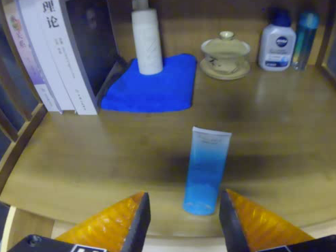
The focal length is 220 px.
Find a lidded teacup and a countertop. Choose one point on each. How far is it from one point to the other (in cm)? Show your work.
Lidded teacup: pixel (226, 53), depth ~ 32.7 cm
Countertop: pixel (293, 140), depth ~ 25.8 cm
Gap in the image plane ~ 16.4 cm
Depth gap = 32.7 - 25.8 = 6.9 cm
Straight-line distance = sqrt(gap in the image plane**2 + depth gap**2) = sqrt(16.4**2 + 6.9**2) = 17.8 cm
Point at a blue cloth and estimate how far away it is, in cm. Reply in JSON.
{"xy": [153, 89], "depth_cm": 32.5}
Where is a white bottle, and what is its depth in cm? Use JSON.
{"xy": [277, 45], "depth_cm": 35.2}
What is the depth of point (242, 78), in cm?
37.9
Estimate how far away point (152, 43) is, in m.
0.339
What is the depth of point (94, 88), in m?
0.296
